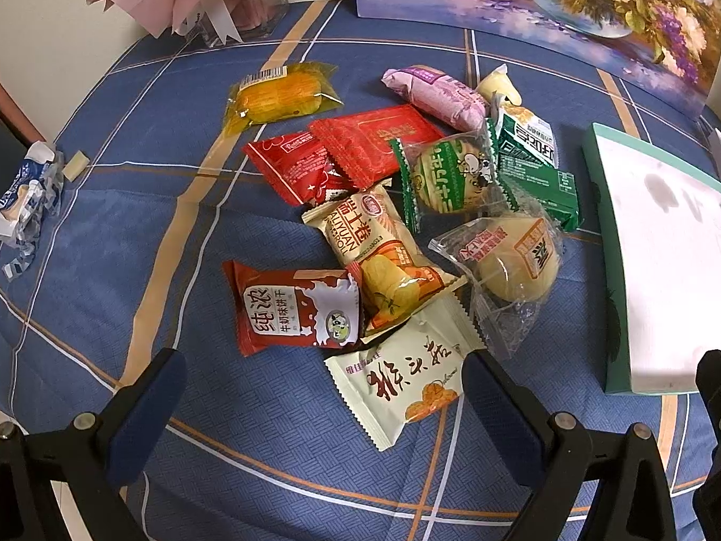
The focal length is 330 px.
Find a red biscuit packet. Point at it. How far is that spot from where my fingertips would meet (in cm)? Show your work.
Where the fingertips would meet: at (321, 342), depth ≈ 13.1 cm
Red biscuit packet: at (295, 313), depth ≈ 18.4 cm
Forward = object depth - fingertip depth = 18.4 - 13.1 = 5.3 cm
Right of the fingertips ≈ -1.5 cm
Down from the fingertips ≈ -0.3 cm
Total distance = sqrt(forward^2 + right^2 + down^2) = sqrt(5.3^2 + (-1.5)^2 + (-0.3)^2) = 5.5 cm
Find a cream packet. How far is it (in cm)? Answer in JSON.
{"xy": [398, 382], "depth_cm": 16.8}
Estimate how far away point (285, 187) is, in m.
0.200
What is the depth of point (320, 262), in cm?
22.6
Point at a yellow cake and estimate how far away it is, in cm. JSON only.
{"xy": [281, 98], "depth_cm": 26.4}
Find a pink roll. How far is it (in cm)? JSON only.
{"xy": [435, 98], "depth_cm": 23.1}
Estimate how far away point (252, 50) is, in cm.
36.9
